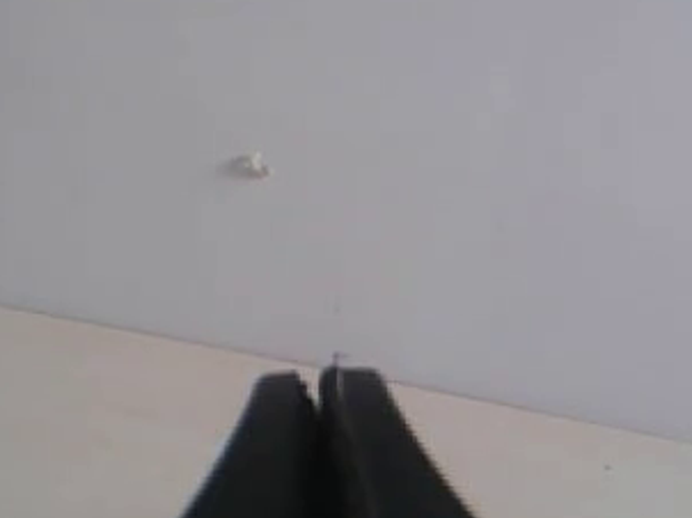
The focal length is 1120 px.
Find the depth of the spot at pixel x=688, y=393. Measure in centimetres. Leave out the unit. 85.2
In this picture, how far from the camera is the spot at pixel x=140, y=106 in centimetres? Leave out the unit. 67.9
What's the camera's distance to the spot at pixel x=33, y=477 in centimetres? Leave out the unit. 55.1
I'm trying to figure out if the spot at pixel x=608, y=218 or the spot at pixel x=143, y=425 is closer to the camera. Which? spot at pixel x=143, y=425
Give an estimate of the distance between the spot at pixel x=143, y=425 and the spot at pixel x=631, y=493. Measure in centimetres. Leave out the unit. 32.5
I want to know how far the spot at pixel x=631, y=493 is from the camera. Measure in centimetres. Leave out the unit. 75.4
